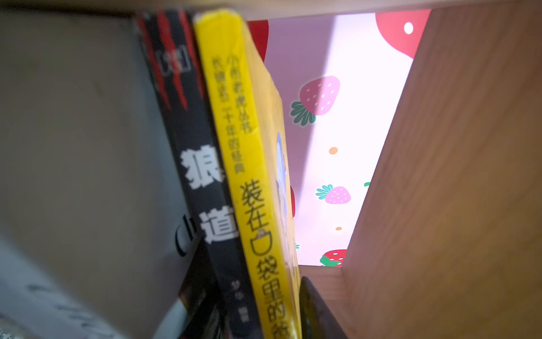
- Sliding a ruler held flat across the picture from its top edge downward, which of the yellow book at (243, 94) or the dark book at (200, 153) does the ruler reach first?
- The yellow book.
- Suppose the image is mirrored top-to-bottom; is the dark book at (200, 153) then positioned lower in it than the yellow book at (243, 94)?
- No.
